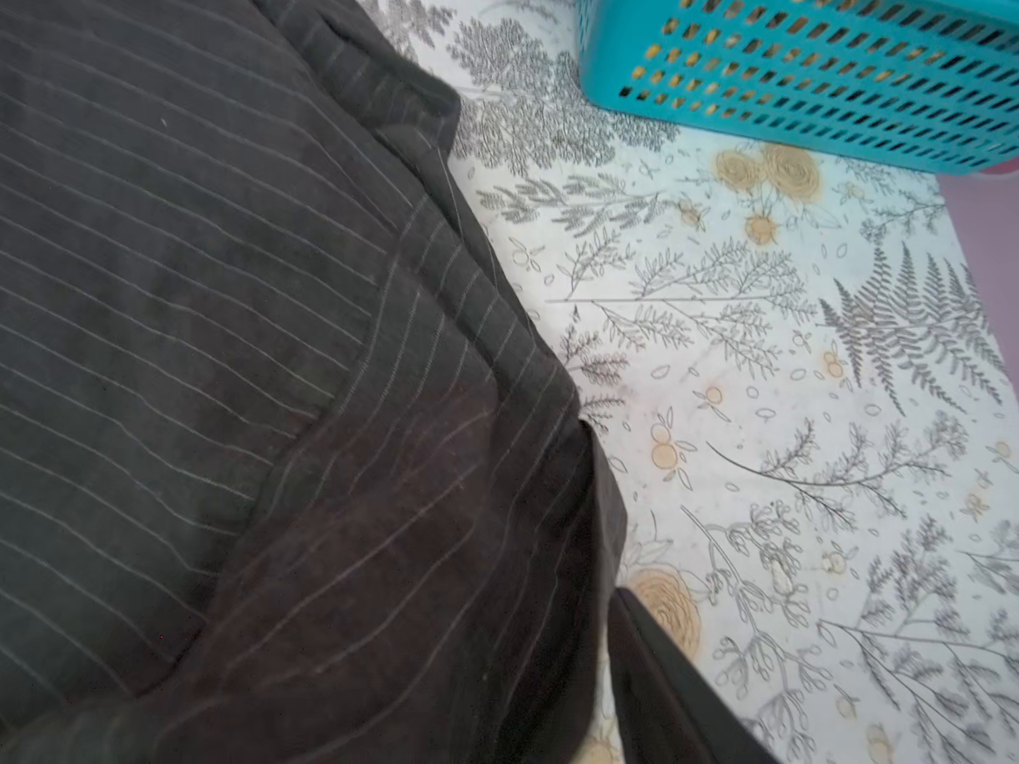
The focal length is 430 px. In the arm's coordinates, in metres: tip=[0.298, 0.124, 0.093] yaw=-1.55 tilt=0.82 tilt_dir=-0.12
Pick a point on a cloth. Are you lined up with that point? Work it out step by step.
Cloth: pixel (852, 563)
Spot straight below the gripper: (446, 581)
Gap right in the picture: about 0.193 m
Gap up in the picture: about 0.003 m
Picture right, in the arm's axes = (cos(yaw), sin(yaw)) = (cos(-1.55), sin(-1.55)) = (0.021, -1.000)
Picture up, in the arm's axes = (-sin(yaw), cos(yaw)) = (1.000, 0.021)
Move = gap right * picture right + gap up * picture up = 0.193 * (0.021, -1.000) + 0.003 * (1.000, 0.021) = (0.007, -0.193) m
New position = tip + move = (0.298, 0.124) + (0.007, -0.193) = (0.305, -0.069) m
Distance to move = sqrt(0.007^2 + (-0.193)^2) = 0.193 m
Lined up (within 0.02 m)? 0.193 >= 0.02, so no
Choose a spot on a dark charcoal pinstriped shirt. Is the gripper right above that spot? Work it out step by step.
Dark charcoal pinstriped shirt: pixel (249, 507)
Spot straight below the gripper: (446, 581)
Gap right in the picture: about -0.072 m
Gap up in the picture: about 0.024 m
Picture right, in the arm's axes = (cos(yaw), sin(yaw)) = (cos(-1.55), sin(-1.55)) = (0.021, -1.000)
Picture up, in the arm's axes = (-sin(yaw), cos(yaw)) = (1.000, 0.021)
Move = gap right * picture right + gap up * picture up = -0.072 * (0.021, -1.000) + 0.024 * (1.000, 0.021) = (0.022, 0.073) m
New position = tip + move = (0.298, 0.124) + (0.022, 0.073) = (0.320, 0.197) m
Distance to move = sqrt(0.022^2 + 0.073^2) = 0.076 m
Lined up (within 0.02 m)? 0.076 >= 0.02, so no
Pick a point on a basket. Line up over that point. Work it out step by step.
Basket: pixel (945, 86)
Spot straight below the gripper: (446, 581)
Gap right in the picture: about 0.238 m
Gap up in the picture: about 0.211 m
Picture right, in the arm's axes = (cos(yaw), sin(yaw)) = (cos(-1.55), sin(-1.55)) = (0.021, -1.000)
Picture up, in the arm's axes = (-sin(yaw), cos(yaw)) = (1.000, 0.021)
Move = gap right * picture right + gap up * picture up = 0.238 * (0.021, -1.000) + 0.211 * (1.000, 0.021) = (0.216, -0.234) m
New position = tip + move = (0.298, 0.124) + (0.216, -0.234) = (0.514, -0.110) m
Distance to move = sqrt(0.216^2 + (-0.234)^2) = 0.318 m
Lined up to begin with (within 0.02 m)? 0.318 >= 0.02, so no
